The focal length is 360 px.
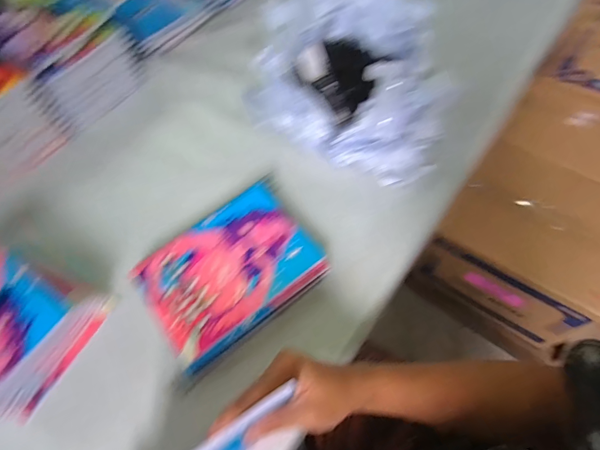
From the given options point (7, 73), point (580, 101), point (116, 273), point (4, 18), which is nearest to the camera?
point (116, 273)

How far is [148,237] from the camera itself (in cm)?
51.0

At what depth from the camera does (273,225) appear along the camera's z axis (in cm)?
46.5

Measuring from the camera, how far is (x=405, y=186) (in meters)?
0.51

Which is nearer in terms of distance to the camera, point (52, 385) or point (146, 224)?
point (52, 385)

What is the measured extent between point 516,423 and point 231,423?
0.24 meters

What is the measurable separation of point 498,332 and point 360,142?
0.85m

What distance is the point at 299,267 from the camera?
1.432 ft

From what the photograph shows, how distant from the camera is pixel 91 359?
43.7 centimetres

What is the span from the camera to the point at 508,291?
84.2cm

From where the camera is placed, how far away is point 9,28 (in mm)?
602

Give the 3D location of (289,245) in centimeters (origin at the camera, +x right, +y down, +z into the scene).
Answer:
(-1.2, 2.6, 45.1)

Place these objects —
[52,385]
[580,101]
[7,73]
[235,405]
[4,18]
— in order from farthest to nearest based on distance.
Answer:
[580,101]
[4,18]
[7,73]
[52,385]
[235,405]

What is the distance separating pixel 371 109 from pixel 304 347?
1.087ft

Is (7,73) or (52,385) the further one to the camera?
(7,73)

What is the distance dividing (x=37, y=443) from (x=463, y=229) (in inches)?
35.03

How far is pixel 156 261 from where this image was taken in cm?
45.8

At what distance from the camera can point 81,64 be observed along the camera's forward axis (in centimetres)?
57.5

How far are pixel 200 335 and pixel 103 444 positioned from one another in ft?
0.56

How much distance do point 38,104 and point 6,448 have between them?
0.47 meters

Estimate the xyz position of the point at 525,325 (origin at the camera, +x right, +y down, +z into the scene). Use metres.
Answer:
(0.591, 0.264, 0.918)

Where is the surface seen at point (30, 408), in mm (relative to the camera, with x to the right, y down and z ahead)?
(-297, 203, 404)

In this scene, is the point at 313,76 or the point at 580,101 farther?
the point at 580,101
